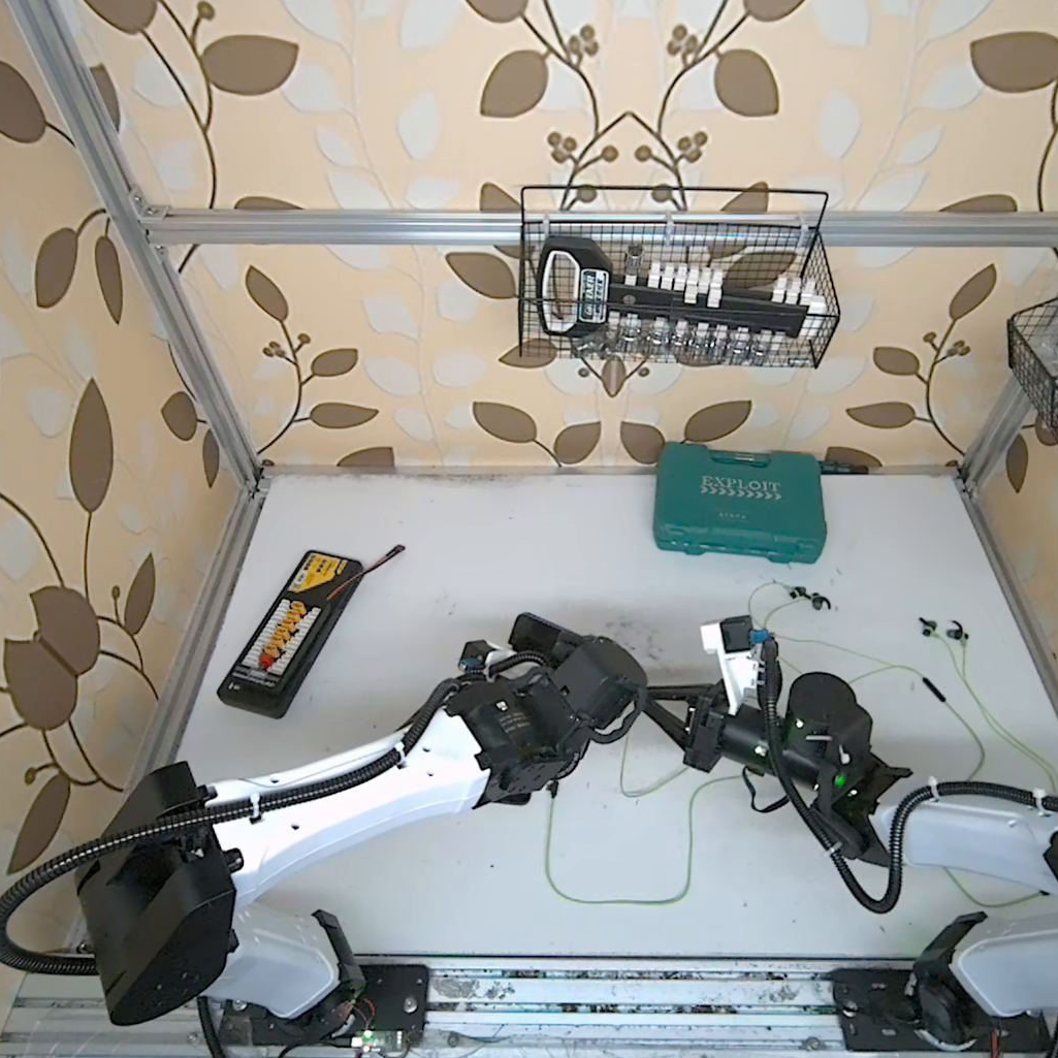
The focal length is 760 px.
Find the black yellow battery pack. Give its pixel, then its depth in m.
(271, 670), 0.959 m
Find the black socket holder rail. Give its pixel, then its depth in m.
(655, 306), 0.852 m
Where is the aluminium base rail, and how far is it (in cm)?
(876, 1033), 73.7 cm
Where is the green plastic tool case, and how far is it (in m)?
(773, 507), 1.127 m
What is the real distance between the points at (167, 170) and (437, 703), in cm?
77.2
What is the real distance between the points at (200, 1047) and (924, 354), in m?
1.21
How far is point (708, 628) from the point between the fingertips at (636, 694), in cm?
11.6
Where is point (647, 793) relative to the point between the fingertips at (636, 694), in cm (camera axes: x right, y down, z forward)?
2.2, 13.5, 9.2
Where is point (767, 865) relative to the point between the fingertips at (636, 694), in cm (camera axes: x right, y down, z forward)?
14.9, 19.8, 3.8
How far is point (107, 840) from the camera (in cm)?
40.3
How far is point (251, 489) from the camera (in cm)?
125.0
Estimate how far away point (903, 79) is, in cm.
82.9
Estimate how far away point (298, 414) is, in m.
1.19
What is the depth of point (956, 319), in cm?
105.6
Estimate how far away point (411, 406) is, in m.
1.18
